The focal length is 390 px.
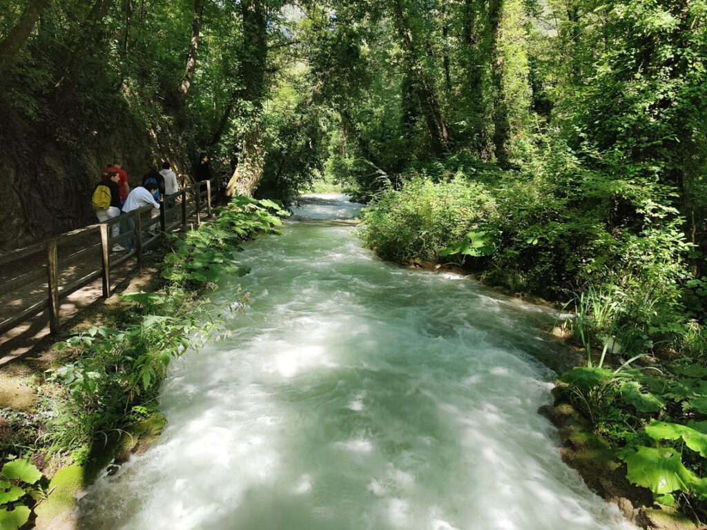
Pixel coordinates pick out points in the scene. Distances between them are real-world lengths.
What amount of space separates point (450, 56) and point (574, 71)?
6.69 m

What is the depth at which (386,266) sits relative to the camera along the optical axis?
10.9m

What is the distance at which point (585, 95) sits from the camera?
7.83 meters

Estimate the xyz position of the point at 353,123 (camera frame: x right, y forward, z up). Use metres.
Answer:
(-0.02, 22.86, 8.27)

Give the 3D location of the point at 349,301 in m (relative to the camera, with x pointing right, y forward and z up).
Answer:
(-0.08, 8.08, -0.76)

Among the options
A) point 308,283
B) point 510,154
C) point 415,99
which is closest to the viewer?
point 308,283

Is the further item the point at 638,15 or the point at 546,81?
the point at 546,81

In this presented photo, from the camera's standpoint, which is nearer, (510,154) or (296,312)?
(296,312)

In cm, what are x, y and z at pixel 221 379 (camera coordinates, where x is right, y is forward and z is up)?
(-174, 516, -152)

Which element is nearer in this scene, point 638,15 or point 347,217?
point 638,15

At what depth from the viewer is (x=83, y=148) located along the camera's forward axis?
1088cm

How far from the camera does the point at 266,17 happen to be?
55.1 ft

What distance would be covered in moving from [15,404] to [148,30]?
1227 cm

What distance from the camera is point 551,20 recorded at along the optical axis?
924 inches

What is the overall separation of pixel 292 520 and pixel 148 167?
1329cm

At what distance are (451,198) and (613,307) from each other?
5583mm

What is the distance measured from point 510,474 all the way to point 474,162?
1461 cm

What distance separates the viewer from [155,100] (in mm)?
14641

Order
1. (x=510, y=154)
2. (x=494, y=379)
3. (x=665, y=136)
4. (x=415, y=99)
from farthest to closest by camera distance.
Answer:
(x=415, y=99)
(x=510, y=154)
(x=665, y=136)
(x=494, y=379)

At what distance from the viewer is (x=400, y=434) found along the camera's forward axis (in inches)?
169

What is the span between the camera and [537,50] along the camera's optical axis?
22.9m

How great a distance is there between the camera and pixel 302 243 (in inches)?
528

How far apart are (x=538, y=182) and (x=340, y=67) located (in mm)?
13787
